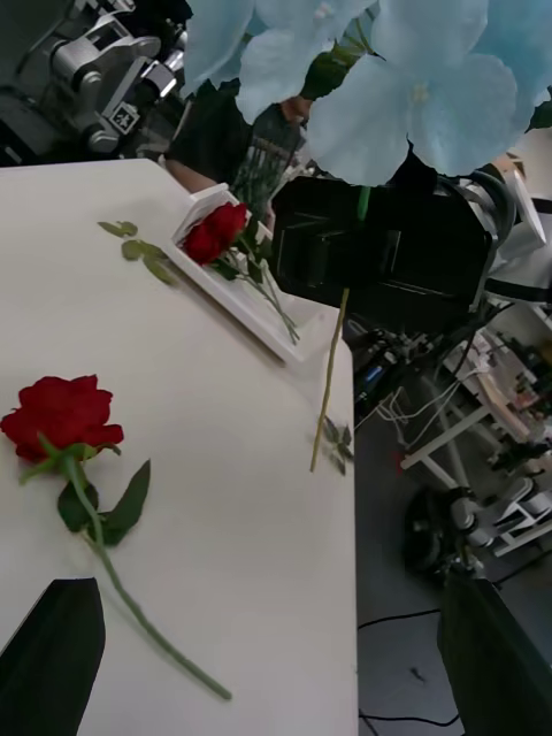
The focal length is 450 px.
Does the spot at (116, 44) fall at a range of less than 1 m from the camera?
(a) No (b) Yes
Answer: a
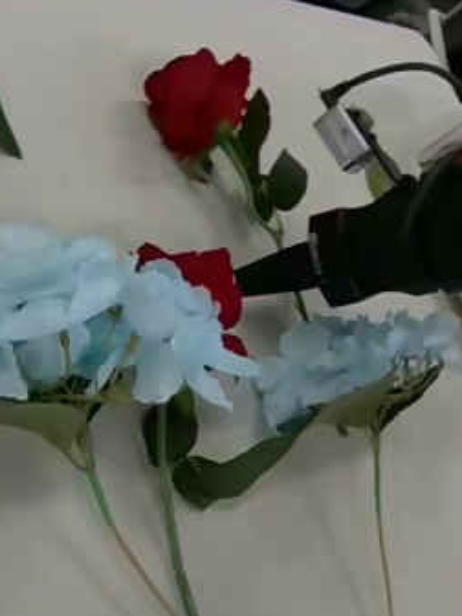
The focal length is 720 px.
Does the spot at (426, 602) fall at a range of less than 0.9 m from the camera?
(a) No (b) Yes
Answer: b
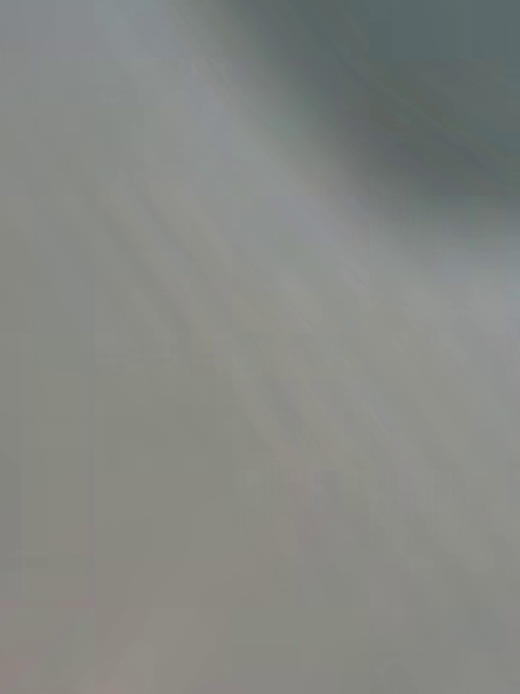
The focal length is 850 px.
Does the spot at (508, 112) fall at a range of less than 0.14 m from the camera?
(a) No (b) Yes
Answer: a
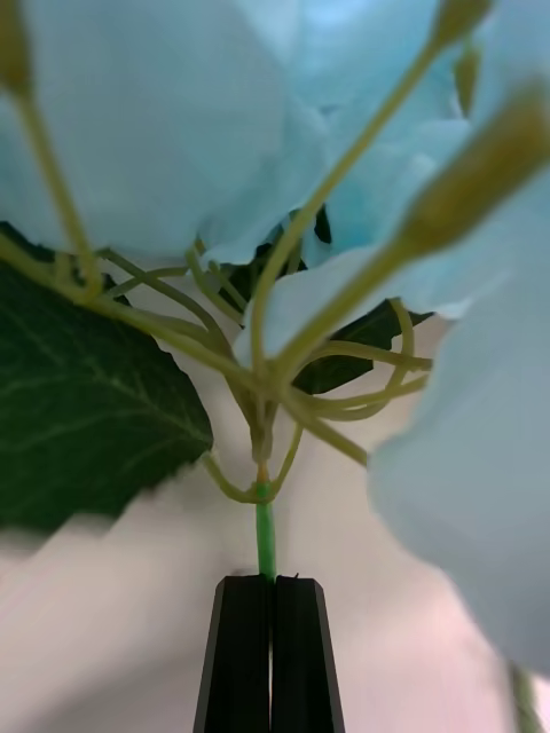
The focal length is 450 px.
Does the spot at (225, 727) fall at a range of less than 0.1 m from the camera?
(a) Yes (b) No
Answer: a
